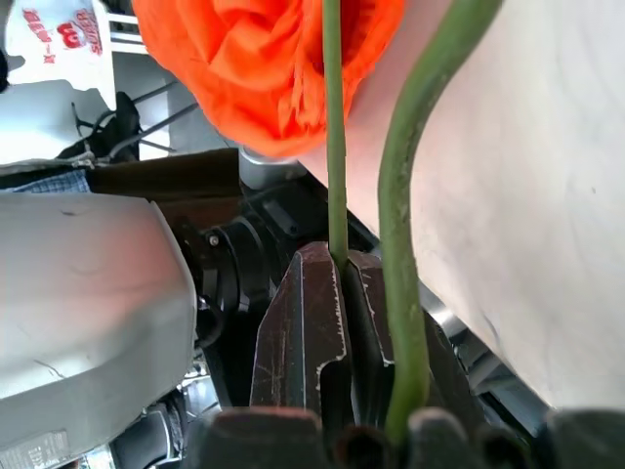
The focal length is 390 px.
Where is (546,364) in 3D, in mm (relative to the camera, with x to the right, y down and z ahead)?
(71, 39, 113)

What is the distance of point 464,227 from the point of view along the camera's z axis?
4.97 inches

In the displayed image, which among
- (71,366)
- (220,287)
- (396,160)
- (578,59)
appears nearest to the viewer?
(396,160)

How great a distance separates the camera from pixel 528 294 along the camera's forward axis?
113 millimetres

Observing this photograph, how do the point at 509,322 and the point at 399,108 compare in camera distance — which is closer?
the point at 399,108

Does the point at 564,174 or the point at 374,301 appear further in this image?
the point at 564,174

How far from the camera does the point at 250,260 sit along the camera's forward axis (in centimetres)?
32.1

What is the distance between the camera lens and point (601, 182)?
93 mm

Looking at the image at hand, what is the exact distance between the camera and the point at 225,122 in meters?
0.219

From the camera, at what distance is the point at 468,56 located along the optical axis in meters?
0.064

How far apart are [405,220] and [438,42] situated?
0.031 metres

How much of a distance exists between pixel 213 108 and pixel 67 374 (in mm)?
176

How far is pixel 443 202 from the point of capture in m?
0.131

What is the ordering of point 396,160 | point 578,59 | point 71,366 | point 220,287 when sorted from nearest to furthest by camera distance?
1. point 396,160
2. point 578,59
3. point 71,366
4. point 220,287

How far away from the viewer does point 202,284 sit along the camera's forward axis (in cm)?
30.5

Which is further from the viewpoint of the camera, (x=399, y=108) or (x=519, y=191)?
(x=519, y=191)

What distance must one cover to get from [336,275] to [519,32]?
84mm

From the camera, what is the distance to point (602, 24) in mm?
87

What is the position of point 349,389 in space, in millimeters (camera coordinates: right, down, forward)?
(6, 24, 60)

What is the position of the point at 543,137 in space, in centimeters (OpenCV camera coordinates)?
(6.2, -2.5, 10.1)

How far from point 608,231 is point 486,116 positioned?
44mm

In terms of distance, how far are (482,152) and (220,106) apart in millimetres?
159

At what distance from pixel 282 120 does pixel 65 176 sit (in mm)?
786
